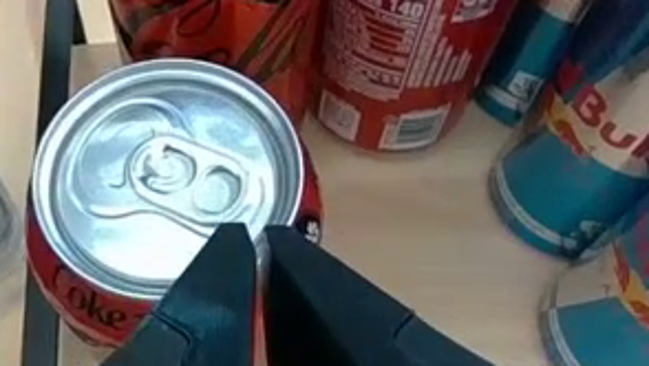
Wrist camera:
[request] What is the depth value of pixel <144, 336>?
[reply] Pixel <144, 336> sits about 0.069 metres away.
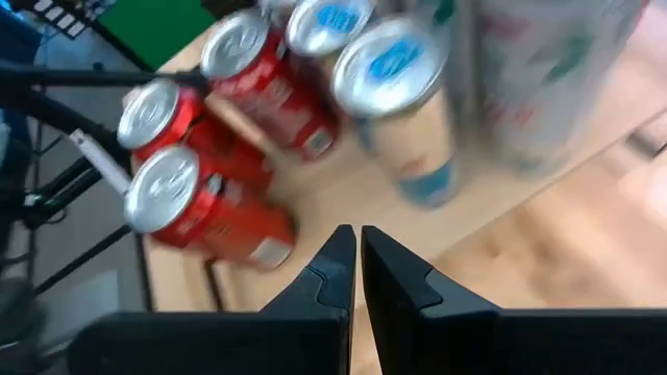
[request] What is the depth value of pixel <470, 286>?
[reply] Pixel <470, 286> sits about 0.359 metres away.
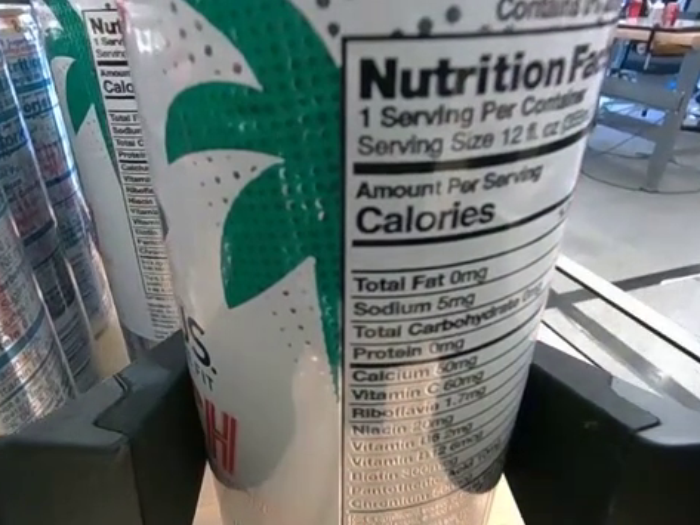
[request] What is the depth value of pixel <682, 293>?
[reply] Pixel <682, 293> sits about 1.978 metres away.
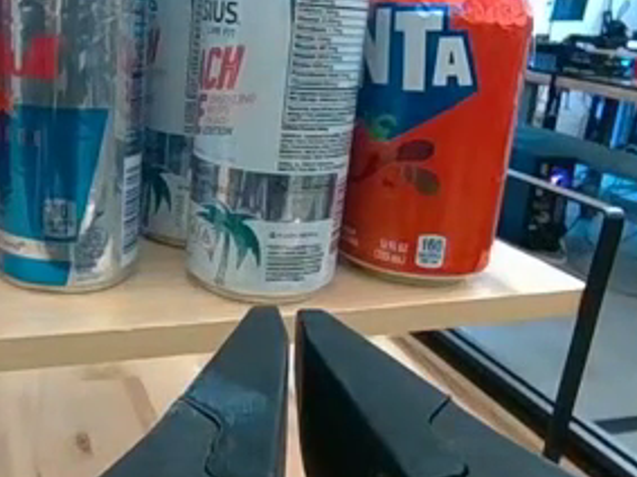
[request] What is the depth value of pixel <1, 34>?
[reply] Pixel <1, 34> sits about 0.224 metres away.
